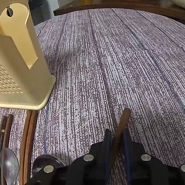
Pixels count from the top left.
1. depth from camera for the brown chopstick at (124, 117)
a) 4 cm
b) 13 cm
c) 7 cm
b)
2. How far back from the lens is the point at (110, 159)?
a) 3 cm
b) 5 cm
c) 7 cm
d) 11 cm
d)
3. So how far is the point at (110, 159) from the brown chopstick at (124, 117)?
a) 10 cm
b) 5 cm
b)
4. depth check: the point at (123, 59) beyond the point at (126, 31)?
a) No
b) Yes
a)
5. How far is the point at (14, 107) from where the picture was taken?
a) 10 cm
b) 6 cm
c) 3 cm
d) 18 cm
d)
